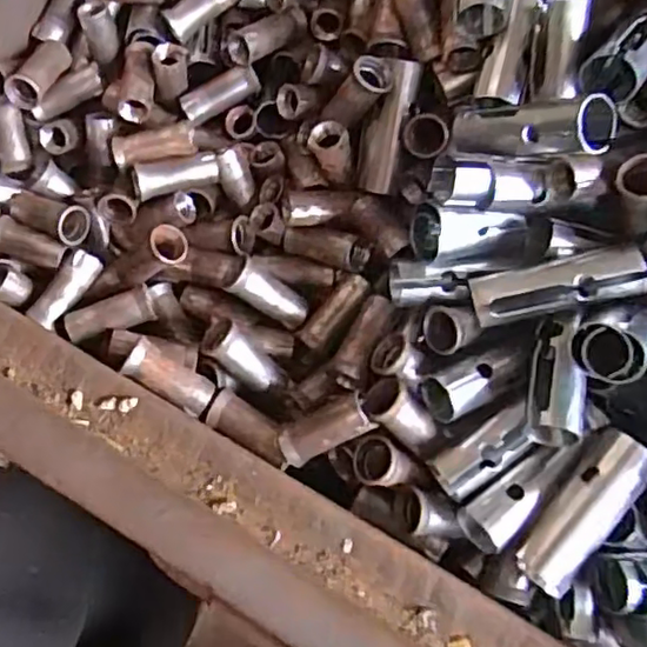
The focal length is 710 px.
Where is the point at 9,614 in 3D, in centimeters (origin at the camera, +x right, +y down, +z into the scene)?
(-9.7, 8.9, 21.8)

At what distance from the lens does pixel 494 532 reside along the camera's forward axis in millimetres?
169

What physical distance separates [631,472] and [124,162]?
6.07 inches

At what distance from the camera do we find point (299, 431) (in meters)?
0.182

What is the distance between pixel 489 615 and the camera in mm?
166

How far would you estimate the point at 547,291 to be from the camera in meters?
0.165

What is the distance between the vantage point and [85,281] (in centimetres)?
19.9

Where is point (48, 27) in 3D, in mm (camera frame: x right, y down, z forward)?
(-87, -94, 209)

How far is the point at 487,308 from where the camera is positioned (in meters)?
0.168

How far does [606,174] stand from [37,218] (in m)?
0.154

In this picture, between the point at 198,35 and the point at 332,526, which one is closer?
the point at 332,526

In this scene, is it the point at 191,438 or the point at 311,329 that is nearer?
the point at 191,438

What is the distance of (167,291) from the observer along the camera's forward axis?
208 mm

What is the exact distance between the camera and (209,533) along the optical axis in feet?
0.496

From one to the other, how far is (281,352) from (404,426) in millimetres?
42

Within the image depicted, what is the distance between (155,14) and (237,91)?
3.7 cm

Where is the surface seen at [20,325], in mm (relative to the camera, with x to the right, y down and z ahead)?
(-80, 0, 181)

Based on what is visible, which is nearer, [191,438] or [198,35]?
[191,438]

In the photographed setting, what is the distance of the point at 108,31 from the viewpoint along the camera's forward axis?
0.677ft

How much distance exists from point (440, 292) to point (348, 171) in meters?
0.047

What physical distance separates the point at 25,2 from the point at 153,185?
0.072 m
